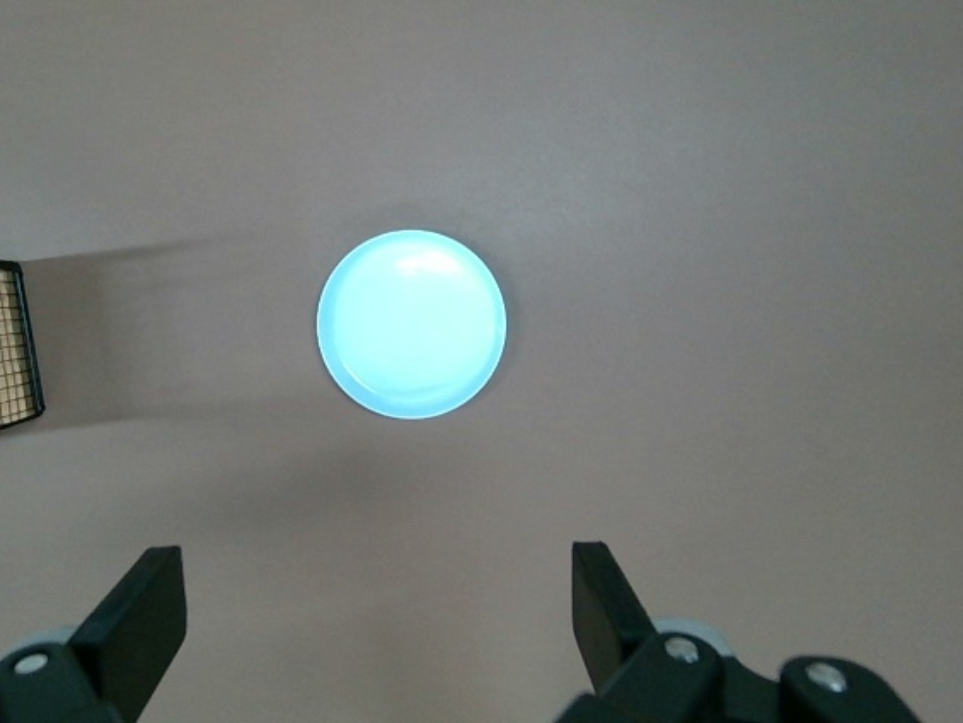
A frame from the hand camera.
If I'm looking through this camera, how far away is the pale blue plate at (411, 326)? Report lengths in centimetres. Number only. 66.5
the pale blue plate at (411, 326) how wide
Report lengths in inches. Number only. 7.5
